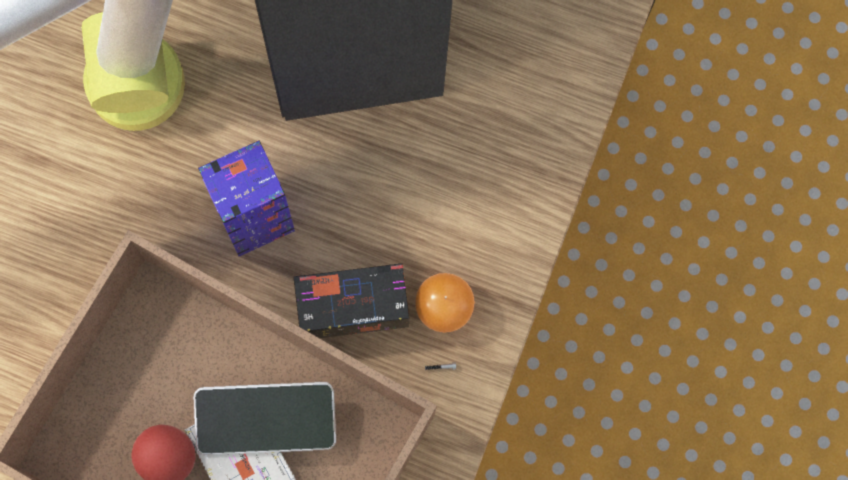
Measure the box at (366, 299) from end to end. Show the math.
Actual size ≈ 12.5 cm
Opposite edges: (297, 308), (406, 295)
Apparent size = √((406 − 297)² + (308 − 295)²) = 110 px
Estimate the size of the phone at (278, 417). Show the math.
Actual size ≈ 16.0 cm
Opposite edges: (195, 421), (334, 415)
Apparent size = √((334 − 195)² + (421 − 415)²) = 139 px
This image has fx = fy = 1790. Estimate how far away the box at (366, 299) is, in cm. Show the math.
Distance from the camera = focal length × actual size / apparent size = 1790 × 12.5 / 110 = 203.4 cm
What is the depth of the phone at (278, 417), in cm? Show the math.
Distance from the camera = focal length × actual size / apparent size = 1790 × 16.0 / 139 = 206.0 cm
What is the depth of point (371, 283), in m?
2.057
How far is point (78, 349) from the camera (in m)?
2.050
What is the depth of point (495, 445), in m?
2.743
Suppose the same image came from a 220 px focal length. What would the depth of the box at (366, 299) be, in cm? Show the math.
Distance from the camera = focal length × actual size / apparent size = 220 × 12.5 / 110 = 25.0 cm
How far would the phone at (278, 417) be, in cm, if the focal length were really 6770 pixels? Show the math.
Distance from the camera = focal length × actual size / apparent size = 6770 × 16.0 / 139 = 779.3 cm
